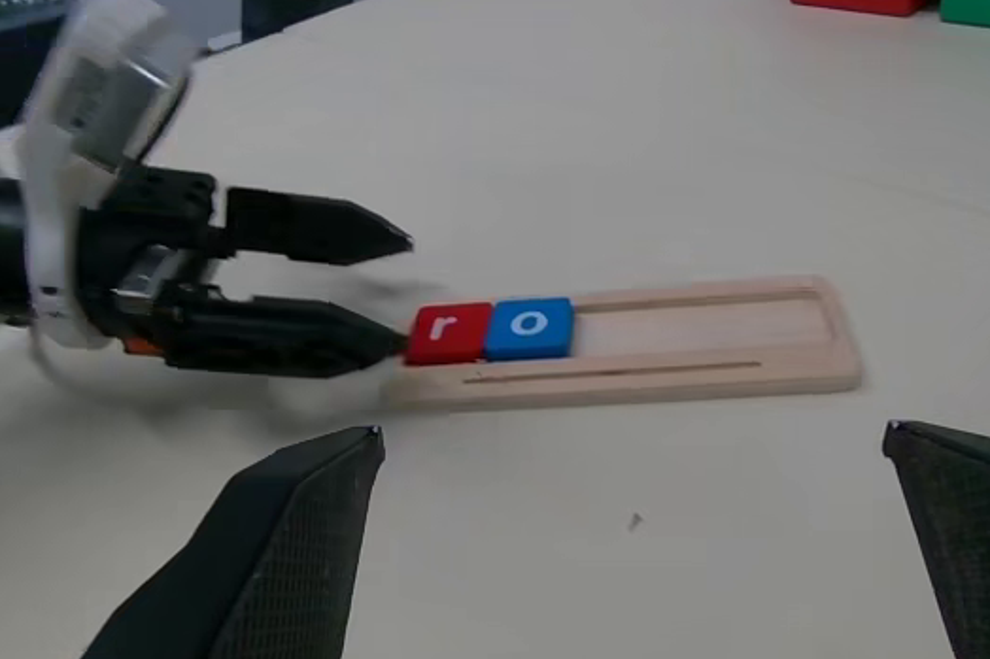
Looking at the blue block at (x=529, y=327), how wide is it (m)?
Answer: 0.032 m
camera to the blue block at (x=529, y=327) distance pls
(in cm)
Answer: 27.3 cm
